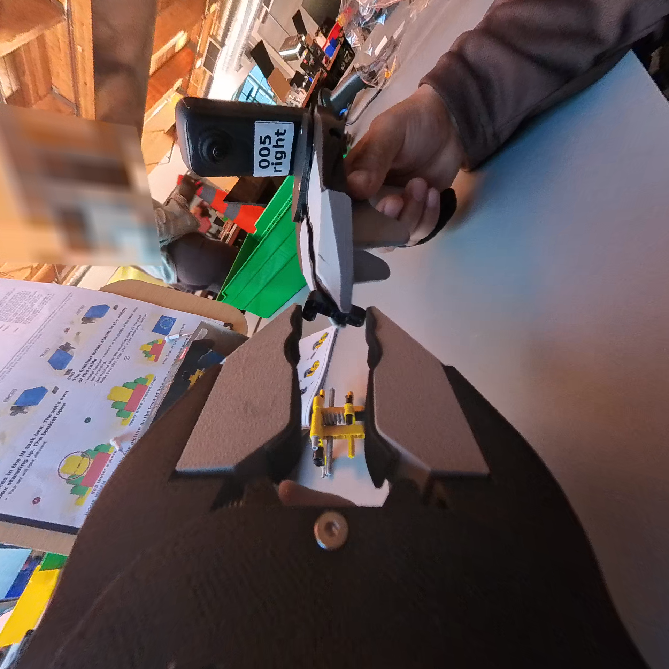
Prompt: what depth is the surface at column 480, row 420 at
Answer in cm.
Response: 7.5

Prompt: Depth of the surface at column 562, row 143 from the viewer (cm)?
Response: 19.3

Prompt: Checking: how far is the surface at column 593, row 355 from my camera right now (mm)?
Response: 127

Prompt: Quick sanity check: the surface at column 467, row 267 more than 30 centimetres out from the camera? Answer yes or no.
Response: no

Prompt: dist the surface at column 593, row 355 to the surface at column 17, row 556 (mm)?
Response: 6735

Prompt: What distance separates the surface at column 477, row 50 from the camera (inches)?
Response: 8.0

